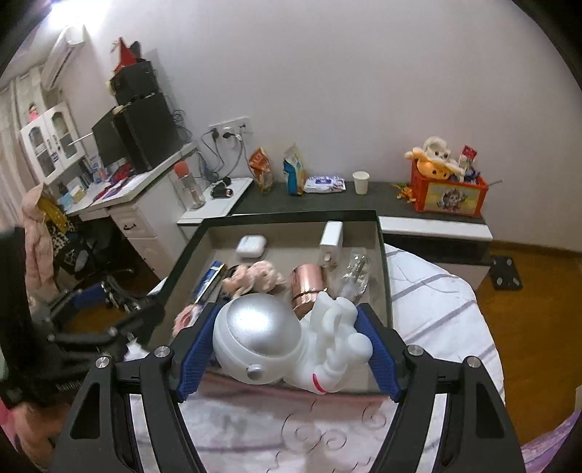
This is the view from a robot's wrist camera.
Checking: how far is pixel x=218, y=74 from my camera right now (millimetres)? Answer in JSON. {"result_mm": 809}
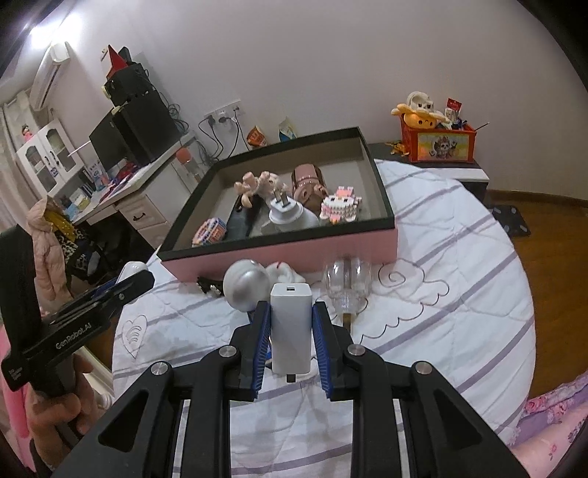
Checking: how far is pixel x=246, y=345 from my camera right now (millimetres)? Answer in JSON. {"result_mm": 80}
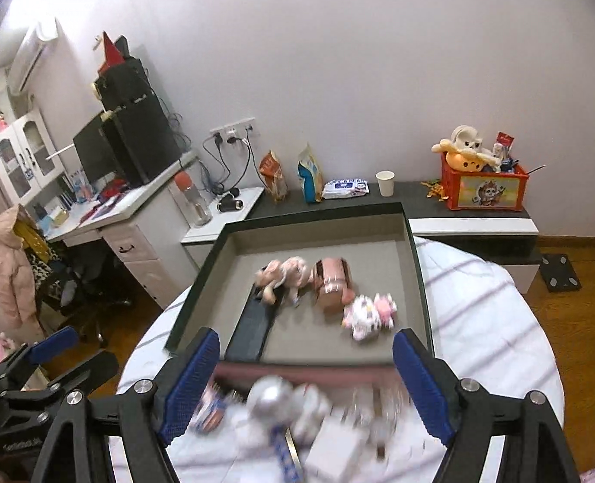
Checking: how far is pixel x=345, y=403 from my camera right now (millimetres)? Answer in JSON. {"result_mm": 217}
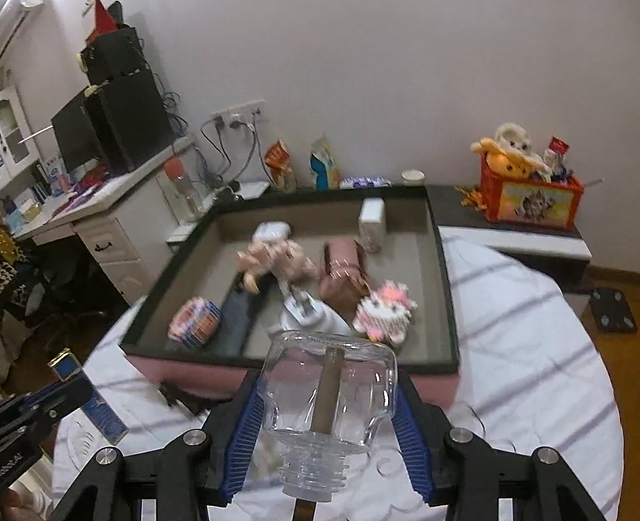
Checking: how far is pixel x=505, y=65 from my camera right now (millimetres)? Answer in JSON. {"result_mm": 737}
